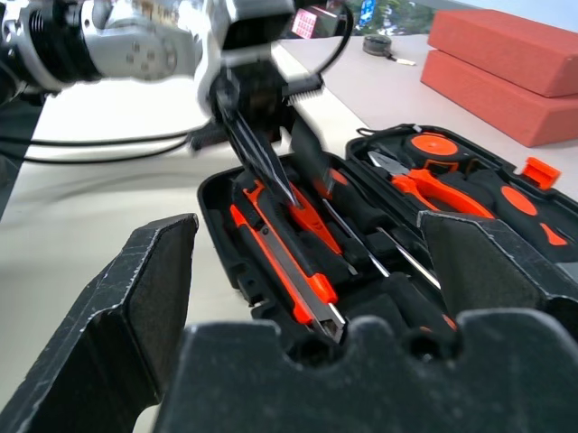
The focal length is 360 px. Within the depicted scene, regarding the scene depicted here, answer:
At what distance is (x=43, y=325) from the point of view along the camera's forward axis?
0.696 ft

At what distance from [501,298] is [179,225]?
7.2 centimetres

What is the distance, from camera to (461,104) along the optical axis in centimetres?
51.8

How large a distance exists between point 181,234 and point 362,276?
0.551 feet

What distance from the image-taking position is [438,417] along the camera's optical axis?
39mm

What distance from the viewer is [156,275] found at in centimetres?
7.0

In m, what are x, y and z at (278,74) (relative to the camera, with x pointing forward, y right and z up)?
(0.236, -0.004, 0.093)

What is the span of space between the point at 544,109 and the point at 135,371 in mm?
506

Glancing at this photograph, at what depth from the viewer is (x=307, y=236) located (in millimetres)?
253

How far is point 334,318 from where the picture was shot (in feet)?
0.669

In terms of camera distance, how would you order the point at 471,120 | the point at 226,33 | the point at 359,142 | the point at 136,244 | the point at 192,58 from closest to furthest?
the point at 136,244, the point at 226,33, the point at 192,58, the point at 359,142, the point at 471,120

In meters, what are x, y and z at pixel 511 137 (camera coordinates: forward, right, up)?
(0.451, 0.290, 0.099)

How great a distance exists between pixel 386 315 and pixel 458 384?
17.6cm

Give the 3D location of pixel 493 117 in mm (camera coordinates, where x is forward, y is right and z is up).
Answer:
(471, 278, 129)

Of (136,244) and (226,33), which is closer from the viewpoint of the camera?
(136,244)

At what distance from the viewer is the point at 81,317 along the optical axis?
0.057 m

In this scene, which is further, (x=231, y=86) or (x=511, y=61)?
(x=511, y=61)

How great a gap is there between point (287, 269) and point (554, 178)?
0.258 m

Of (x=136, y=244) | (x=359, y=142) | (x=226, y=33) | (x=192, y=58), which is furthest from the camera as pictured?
(x=359, y=142)

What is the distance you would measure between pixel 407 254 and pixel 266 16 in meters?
0.174

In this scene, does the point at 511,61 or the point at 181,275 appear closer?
the point at 181,275

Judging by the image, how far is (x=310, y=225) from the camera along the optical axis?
262 mm

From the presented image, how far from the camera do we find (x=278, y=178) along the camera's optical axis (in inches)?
8.78
